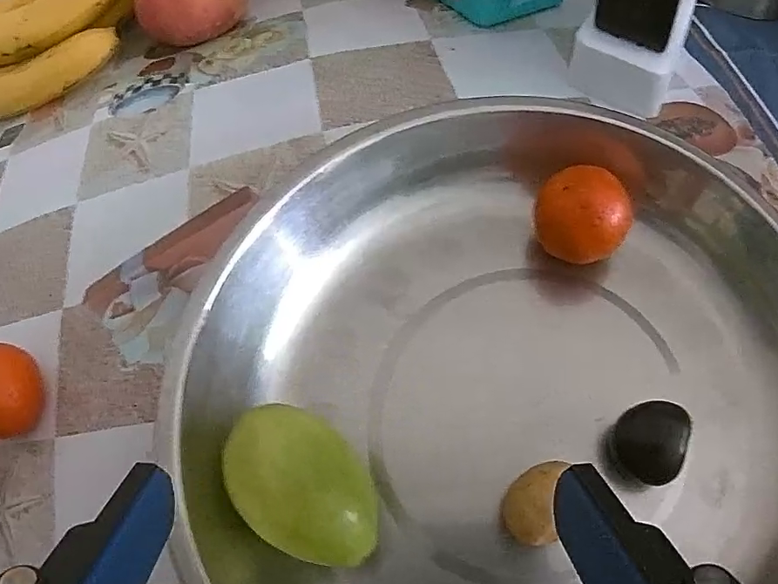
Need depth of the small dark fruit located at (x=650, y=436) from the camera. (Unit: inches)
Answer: 5.6 inches.
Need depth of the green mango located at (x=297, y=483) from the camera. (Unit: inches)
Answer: 5.5 inches.
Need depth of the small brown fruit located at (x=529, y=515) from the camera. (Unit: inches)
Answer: 5.5 inches.
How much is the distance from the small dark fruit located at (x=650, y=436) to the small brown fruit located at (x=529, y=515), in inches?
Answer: 1.7 inches.
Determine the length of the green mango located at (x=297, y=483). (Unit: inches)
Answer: 2.1 inches.
